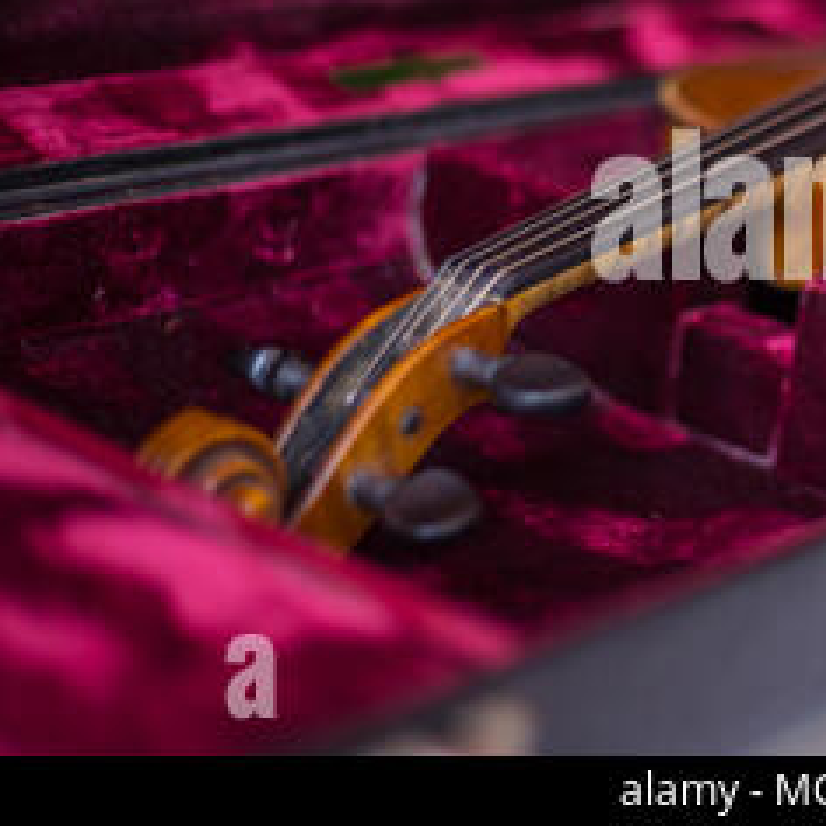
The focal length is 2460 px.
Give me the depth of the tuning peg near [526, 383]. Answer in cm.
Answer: 48cm.
